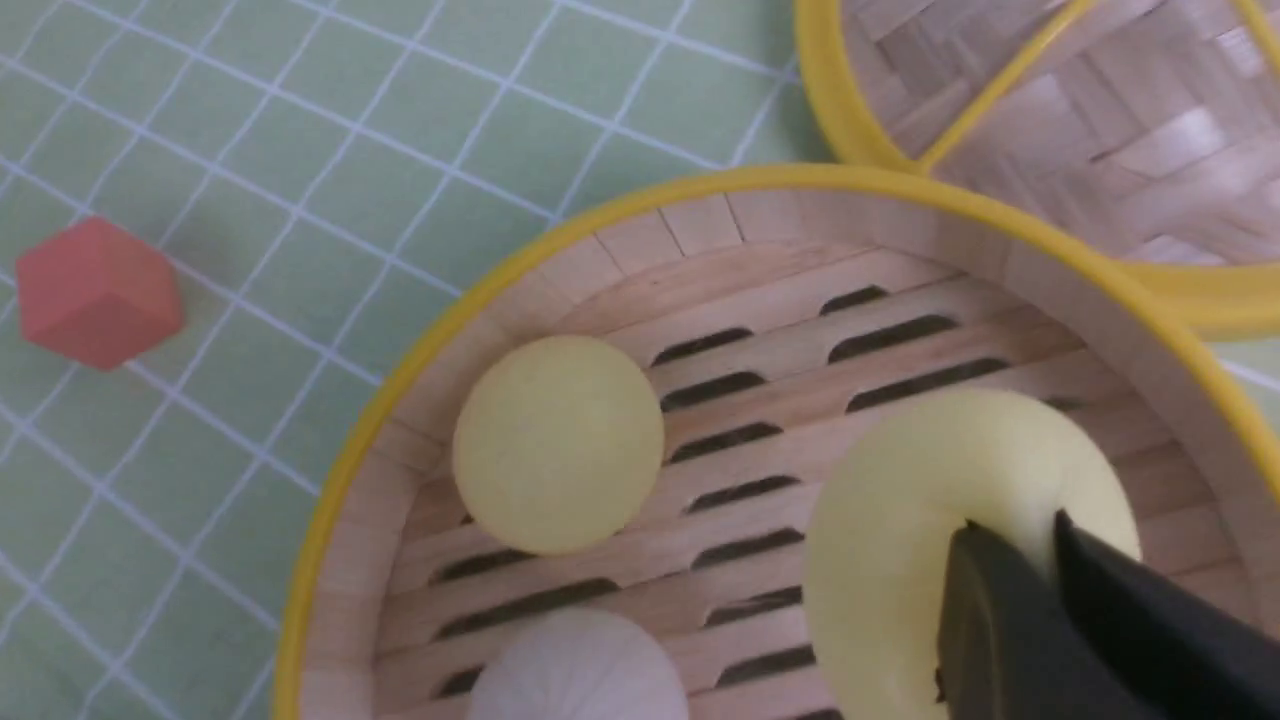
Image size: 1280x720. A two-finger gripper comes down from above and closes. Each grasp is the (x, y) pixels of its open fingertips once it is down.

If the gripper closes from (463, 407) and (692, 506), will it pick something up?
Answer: No

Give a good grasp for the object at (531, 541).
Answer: [[477, 572], [661, 341]]

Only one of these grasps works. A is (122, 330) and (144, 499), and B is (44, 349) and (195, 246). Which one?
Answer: B

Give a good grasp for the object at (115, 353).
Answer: [[134, 222], [155, 373]]

